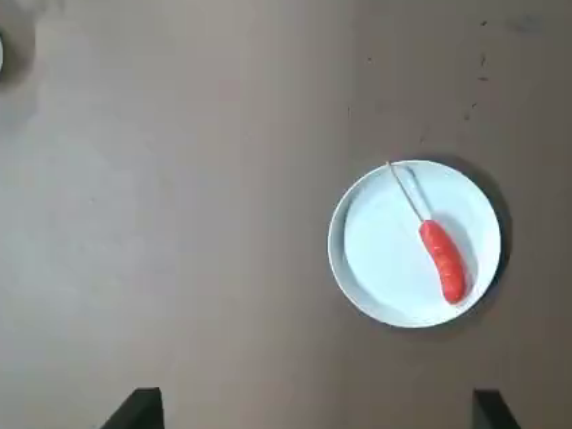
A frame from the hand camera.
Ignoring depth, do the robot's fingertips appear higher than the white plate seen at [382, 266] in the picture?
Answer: No.
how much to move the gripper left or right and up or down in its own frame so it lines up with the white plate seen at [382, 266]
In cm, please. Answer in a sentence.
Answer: It's 4.3 cm right and 5.5 cm down in the gripper's frame.
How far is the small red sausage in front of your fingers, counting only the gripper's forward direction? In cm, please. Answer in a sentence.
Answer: Counting only the direction the gripper points, the small red sausage is ahead of the jaw tips by 39.0 cm.
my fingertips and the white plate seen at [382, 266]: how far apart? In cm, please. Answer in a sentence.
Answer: The white plate seen at [382, 266] lies roughly 42.4 cm from the fingertips.
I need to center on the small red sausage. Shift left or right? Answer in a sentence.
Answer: To line up with the small red sausage, the gripper must shift right.
